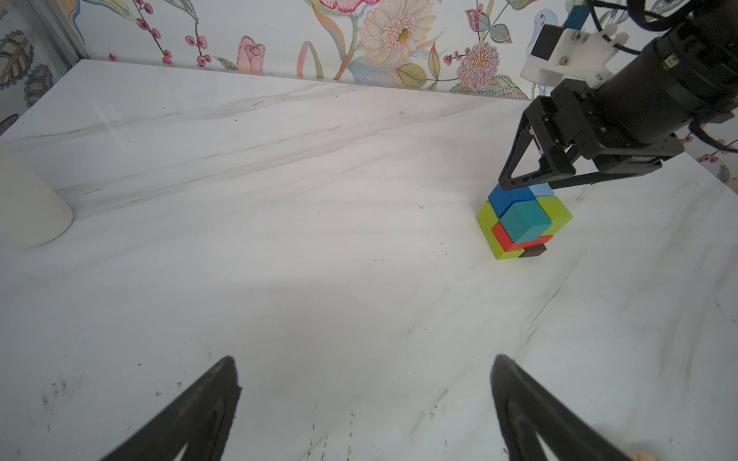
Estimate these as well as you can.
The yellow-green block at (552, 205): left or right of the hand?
right
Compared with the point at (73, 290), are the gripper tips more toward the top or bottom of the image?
Bottom
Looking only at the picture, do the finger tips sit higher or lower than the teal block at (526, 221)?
Lower
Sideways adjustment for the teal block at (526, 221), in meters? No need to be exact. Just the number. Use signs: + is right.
+0.17
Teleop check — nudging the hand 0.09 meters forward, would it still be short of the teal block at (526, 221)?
Yes
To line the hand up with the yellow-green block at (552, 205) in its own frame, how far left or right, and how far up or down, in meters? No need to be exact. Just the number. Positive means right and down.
(+0.21, +0.02)
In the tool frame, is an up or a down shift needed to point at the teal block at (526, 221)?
down
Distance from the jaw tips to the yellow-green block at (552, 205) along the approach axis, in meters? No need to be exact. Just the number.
0.20
